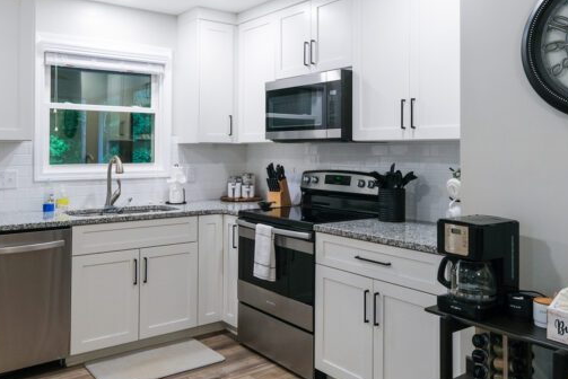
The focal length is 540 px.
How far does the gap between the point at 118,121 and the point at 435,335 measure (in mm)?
2867

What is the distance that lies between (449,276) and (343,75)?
153cm

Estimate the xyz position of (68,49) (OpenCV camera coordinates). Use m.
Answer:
(-1.60, -1.04, 3.86)

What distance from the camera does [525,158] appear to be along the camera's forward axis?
218cm

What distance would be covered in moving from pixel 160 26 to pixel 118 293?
216 centimetres

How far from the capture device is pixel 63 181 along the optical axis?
390 centimetres

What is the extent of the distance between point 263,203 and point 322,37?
1351mm

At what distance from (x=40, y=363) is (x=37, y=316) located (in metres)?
0.32

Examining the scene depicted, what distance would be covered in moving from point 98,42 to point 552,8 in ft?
10.4

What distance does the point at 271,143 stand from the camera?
4.48 m

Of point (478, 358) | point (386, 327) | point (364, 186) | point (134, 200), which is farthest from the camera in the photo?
point (134, 200)

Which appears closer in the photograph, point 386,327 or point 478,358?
point 478,358

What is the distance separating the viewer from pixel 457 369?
2476 millimetres

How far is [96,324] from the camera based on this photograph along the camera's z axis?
3.46 metres

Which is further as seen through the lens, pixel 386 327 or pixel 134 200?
pixel 134 200

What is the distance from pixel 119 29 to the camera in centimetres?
411

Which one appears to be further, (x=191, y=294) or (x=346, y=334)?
(x=191, y=294)

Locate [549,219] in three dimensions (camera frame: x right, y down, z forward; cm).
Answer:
(100, 11, 212)

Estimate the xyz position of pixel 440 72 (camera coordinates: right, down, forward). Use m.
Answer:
(0.81, -0.61, 2.82)

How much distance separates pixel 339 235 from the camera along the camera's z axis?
2984 mm

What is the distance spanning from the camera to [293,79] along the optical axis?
365 centimetres

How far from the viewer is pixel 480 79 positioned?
7.54ft

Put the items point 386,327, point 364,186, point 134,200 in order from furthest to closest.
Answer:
point 134,200, point 364,186, point 386,327
